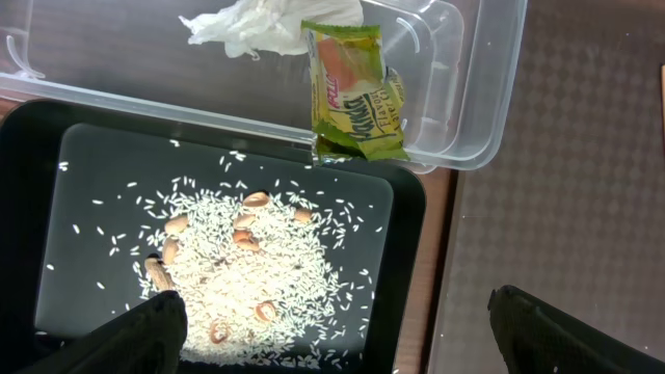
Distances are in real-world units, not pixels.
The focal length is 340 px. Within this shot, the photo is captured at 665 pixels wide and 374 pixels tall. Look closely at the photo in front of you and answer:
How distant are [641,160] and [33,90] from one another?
1.649ft

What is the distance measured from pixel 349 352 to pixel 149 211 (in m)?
0.20

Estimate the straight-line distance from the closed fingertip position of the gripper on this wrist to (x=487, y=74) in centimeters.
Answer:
16.4

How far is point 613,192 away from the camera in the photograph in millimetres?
321

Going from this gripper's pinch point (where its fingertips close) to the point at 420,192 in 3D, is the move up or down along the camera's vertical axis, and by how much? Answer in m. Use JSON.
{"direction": "up", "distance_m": 0.030}

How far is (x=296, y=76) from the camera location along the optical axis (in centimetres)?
25.9

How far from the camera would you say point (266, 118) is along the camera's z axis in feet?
0.84

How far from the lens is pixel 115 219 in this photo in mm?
243

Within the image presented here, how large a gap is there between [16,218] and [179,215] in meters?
0.10

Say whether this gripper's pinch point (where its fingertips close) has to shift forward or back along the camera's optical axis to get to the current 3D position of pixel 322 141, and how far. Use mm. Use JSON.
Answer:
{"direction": "forward", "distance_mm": 53}

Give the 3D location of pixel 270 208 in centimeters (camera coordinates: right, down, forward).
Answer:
(-5.0, 1.6, 26.1)

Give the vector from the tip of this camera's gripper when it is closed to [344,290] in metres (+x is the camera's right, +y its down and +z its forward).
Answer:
(0.009, 0.051, 0.183)

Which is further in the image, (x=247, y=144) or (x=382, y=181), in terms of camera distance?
(x=382, y=181)

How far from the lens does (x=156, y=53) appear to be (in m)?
0.24

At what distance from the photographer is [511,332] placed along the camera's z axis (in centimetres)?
8.7

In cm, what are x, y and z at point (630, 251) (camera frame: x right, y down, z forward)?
(29.1, 6.4, 33.0)

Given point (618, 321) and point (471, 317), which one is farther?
point (618, 321)

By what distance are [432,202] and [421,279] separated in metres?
0.07

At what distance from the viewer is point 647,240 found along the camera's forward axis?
33.2 centimetres

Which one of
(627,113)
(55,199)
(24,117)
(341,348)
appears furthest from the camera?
(627,113)

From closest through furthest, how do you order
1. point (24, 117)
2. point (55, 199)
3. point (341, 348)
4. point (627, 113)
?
point (24, 117), point (55, 199), point (341, 348), point (627, 113)

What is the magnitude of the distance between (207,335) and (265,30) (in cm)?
22.5

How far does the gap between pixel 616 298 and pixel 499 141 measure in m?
0.28

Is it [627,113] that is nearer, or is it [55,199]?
[55,199]

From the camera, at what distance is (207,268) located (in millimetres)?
254

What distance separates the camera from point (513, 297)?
0.282 ft

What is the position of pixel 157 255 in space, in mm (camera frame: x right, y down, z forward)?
(-132, 50, 249)
